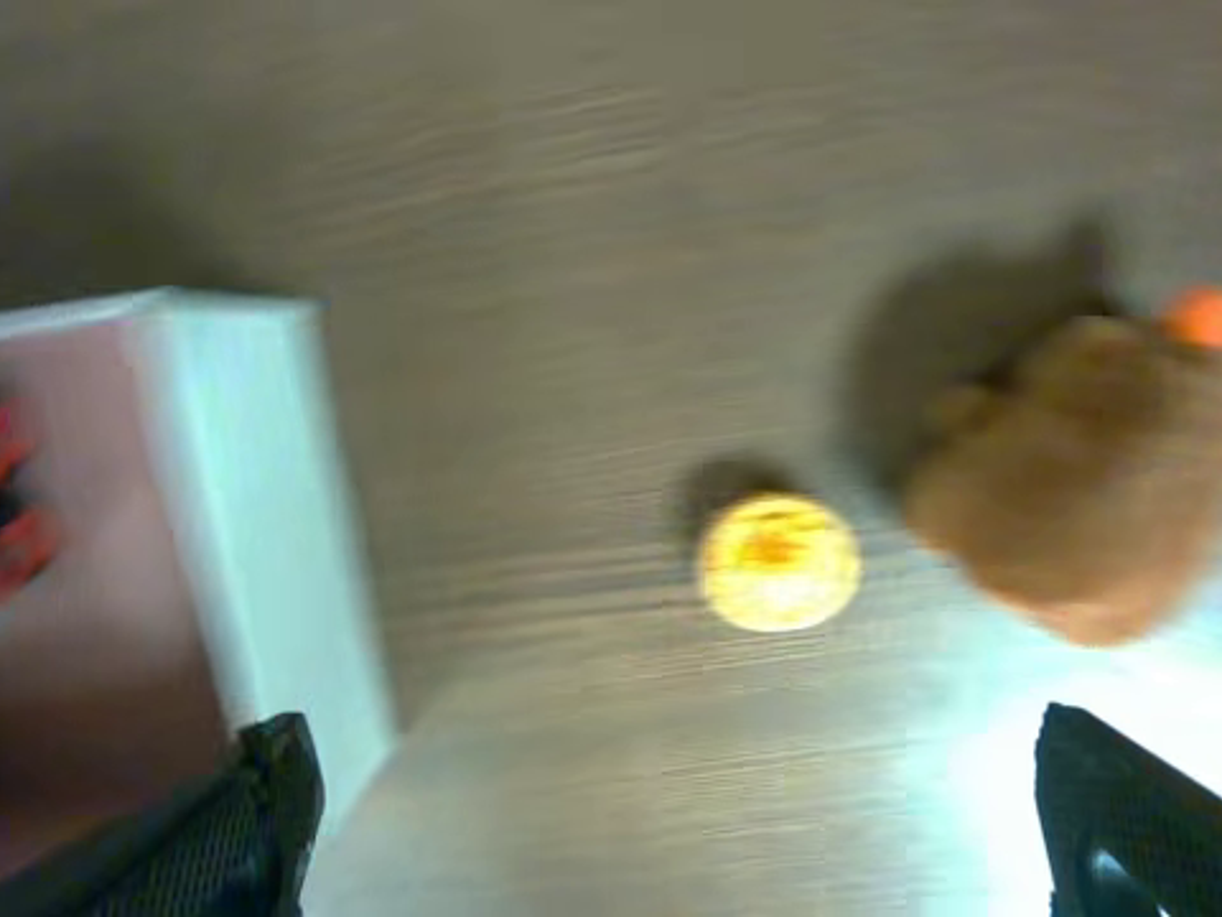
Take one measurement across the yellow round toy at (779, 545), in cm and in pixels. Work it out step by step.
Actual span ≈ 5.3 cm
Edges: (779, 495), (779, 630)
Span in the image = 630 - 495 = 135 px
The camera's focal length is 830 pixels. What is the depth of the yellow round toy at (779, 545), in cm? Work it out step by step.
Depth = focal length · actual span / span in the image = 830 · 5.3 / 135 = 32.6 cm
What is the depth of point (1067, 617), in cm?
26.2
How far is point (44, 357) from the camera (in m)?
0.338
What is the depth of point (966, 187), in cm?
31.0
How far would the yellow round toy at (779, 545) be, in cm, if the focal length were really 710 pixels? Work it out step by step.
Depth = focal length · actual span / span in the image = 710 · 5.3 / 135 = 27.9 cm
